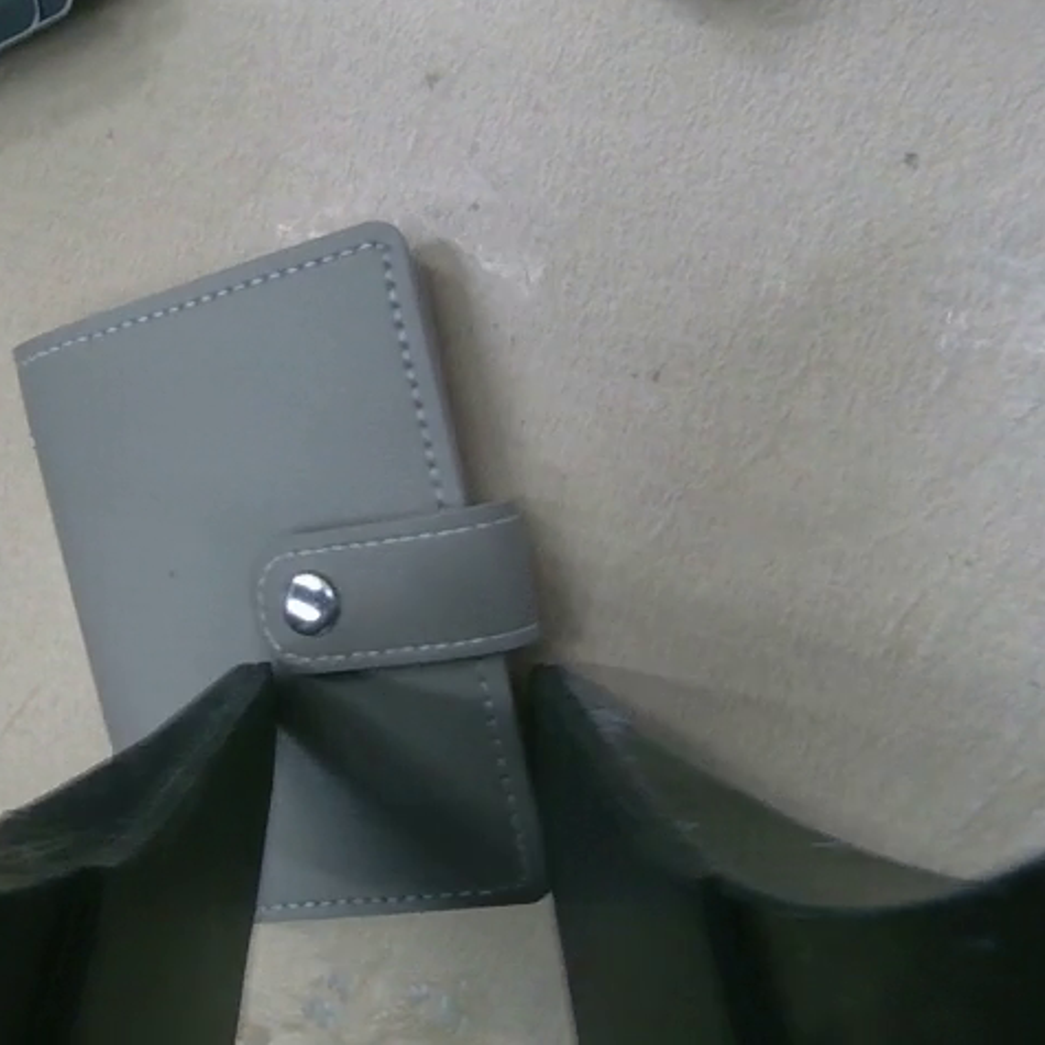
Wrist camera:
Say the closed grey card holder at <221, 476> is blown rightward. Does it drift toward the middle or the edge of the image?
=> the middle
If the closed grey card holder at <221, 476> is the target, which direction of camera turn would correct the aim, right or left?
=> left
